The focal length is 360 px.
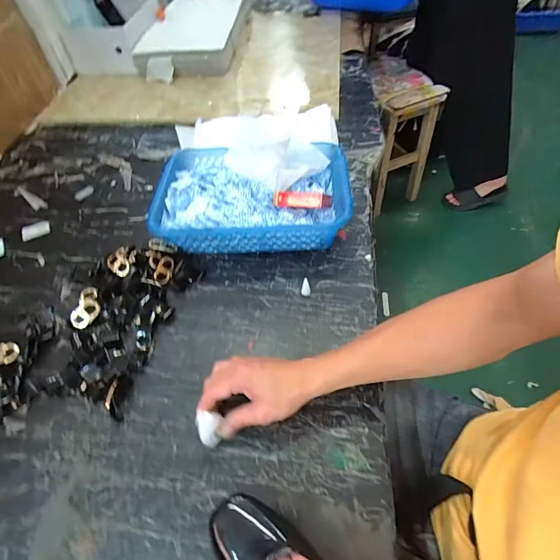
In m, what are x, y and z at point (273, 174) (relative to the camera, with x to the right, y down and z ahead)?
(-0.012, -0.186, 0.625)

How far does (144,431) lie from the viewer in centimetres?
45.3

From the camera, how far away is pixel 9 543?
1.281 feet

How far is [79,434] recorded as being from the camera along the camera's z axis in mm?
457

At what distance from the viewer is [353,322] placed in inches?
20.78

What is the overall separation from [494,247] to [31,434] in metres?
1.84

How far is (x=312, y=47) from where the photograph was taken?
116.1 cm

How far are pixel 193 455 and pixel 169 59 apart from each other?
104.0 cm

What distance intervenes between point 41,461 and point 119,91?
0.99 m

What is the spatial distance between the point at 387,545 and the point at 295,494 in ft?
0.34

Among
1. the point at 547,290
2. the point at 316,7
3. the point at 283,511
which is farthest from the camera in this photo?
the point at 316,7

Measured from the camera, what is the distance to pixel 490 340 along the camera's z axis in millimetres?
374

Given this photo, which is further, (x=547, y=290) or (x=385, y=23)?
(x=385, y=23)

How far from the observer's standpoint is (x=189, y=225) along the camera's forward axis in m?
0.56

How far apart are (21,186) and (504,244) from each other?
72.79 inches

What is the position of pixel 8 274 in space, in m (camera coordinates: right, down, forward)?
(-0.496, -0.011, 0.649)

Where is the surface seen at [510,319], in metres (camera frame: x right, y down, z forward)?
(0.233, 0.040, 0.358)

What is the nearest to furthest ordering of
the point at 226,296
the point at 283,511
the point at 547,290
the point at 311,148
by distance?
the point at 547,290 → the point at 283,511 → the point at 226,296 → the point at 311,148

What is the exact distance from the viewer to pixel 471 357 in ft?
1.27

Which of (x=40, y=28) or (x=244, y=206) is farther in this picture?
(x=40, y=28)

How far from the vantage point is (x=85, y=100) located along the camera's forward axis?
1.06 m

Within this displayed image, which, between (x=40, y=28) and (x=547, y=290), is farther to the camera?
(x=40, y=28)

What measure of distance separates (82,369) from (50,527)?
0.590ft
